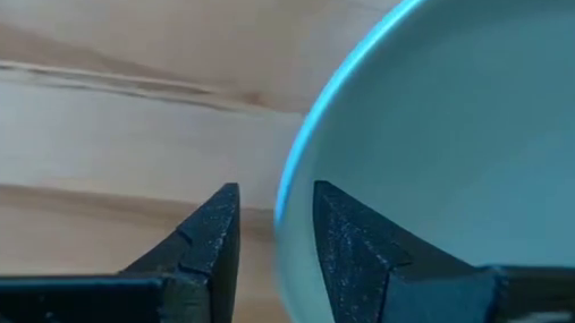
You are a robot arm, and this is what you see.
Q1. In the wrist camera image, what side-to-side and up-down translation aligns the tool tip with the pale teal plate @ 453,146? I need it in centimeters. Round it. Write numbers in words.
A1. Right six centimetres / up one centimetre.

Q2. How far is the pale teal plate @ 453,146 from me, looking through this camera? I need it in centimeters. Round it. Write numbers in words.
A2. Twelve centimetres.

